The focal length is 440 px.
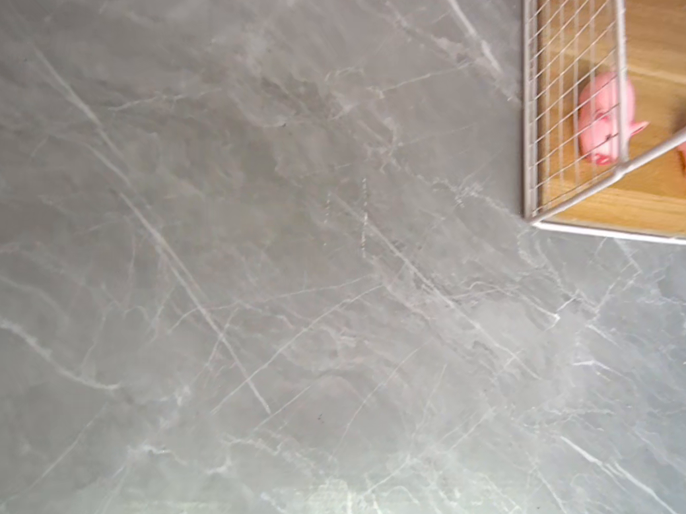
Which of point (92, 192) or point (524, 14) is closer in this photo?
point (92, 192)

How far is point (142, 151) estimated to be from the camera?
24.2cm

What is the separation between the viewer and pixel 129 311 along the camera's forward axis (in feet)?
0.751

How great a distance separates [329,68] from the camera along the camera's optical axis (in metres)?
0.259

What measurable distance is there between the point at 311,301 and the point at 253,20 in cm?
14.2

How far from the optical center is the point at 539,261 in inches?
9.92

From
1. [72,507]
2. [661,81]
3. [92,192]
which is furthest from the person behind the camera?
[661,81]

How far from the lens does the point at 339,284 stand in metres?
0.239

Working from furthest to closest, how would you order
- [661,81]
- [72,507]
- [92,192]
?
[661,81] > [92,192] > [72,507]

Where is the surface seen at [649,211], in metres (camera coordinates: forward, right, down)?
(0.251, 0.193, -0.028)

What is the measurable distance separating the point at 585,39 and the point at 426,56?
0.340ft

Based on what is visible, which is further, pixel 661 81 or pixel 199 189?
pixel 661 81

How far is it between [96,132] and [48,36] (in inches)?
1.80

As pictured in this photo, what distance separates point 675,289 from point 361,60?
0.241 metres

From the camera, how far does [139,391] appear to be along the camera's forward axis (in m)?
0.223

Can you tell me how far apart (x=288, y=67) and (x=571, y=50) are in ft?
0.556

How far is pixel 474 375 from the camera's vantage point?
23.7 cm

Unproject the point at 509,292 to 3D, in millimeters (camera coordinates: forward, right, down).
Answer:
(247, 98, 19)

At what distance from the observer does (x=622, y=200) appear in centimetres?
25.0

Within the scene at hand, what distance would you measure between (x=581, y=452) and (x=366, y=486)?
0.129 m

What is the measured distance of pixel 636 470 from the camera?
235mm

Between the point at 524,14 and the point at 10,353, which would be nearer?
the point at 10,353

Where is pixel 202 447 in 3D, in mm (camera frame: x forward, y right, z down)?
(221, -63, 85)
